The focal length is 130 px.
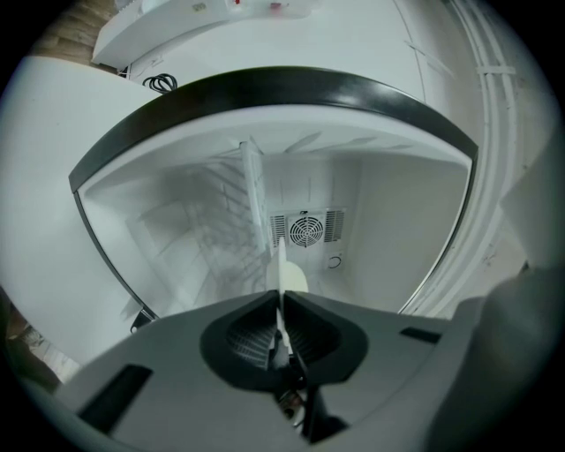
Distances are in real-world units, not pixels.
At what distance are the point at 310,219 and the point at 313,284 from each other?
0.677ft

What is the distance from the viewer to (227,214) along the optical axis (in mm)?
285

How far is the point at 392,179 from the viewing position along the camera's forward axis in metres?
0.183

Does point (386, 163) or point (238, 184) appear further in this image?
point (238, 184)

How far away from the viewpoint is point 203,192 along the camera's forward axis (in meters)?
0.254

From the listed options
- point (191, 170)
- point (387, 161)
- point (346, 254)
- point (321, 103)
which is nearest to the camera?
point (321, 103)

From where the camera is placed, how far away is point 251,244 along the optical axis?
327mm

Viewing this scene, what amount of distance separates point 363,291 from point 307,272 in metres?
0.164

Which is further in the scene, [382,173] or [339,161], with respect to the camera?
[339,161]

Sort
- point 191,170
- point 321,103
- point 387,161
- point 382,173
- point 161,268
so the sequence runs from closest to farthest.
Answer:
point 321,103 → point 161,268 → point 387,161 → point 382,173 → point 191,170

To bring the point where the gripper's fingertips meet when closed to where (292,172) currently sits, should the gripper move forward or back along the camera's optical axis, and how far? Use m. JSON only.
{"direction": "forward", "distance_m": 0.146}

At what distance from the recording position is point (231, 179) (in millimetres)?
252

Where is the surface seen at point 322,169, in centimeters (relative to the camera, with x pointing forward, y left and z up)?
(25.6, -8.3, 11.6)

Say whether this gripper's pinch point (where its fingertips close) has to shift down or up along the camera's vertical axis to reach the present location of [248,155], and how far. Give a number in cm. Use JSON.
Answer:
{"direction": "up", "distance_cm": 10.4}

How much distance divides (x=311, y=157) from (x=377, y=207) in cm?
16.7

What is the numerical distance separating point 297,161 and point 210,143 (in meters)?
0.206

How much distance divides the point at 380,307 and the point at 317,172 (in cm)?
32.5

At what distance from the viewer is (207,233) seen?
29.5 centimetres

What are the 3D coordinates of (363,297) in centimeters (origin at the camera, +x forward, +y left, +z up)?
(28.8, -20.9, -18.7)

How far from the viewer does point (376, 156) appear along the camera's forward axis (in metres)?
0.203

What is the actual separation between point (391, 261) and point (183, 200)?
0.413m

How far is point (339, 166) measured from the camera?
25.4cm

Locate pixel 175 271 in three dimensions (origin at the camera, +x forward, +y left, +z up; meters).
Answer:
(0.182, 0.178, -0.077)

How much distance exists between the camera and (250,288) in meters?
0.371

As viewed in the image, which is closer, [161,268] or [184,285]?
[161,268]

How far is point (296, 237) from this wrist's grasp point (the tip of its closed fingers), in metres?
0.209

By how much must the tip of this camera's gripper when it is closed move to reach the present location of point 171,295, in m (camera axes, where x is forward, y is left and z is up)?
(0.053, 0.184, -0.058)
